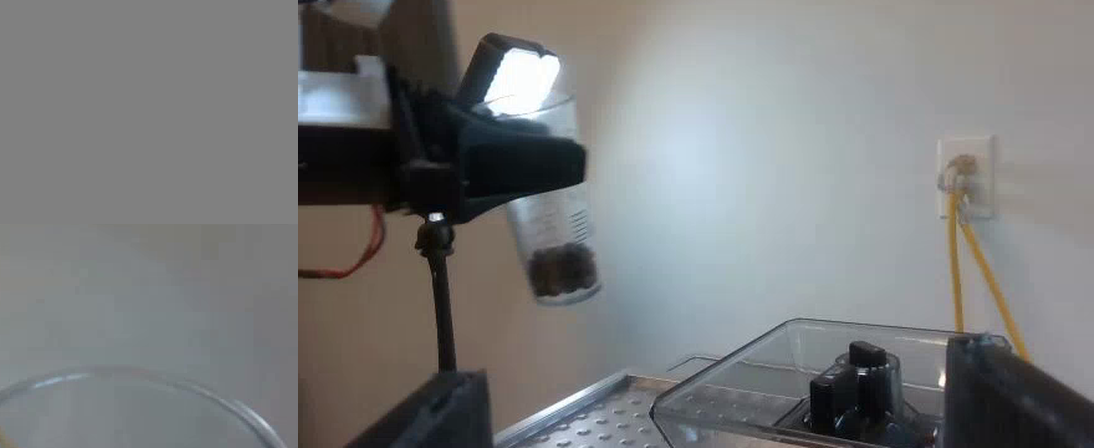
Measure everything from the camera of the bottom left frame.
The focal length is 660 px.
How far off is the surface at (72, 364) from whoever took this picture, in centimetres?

103.4

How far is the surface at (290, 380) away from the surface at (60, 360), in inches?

16.6

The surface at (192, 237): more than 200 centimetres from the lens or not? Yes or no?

no

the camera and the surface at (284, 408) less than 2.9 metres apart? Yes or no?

yes

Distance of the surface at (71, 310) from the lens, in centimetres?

102.2

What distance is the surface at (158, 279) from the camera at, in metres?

1.069

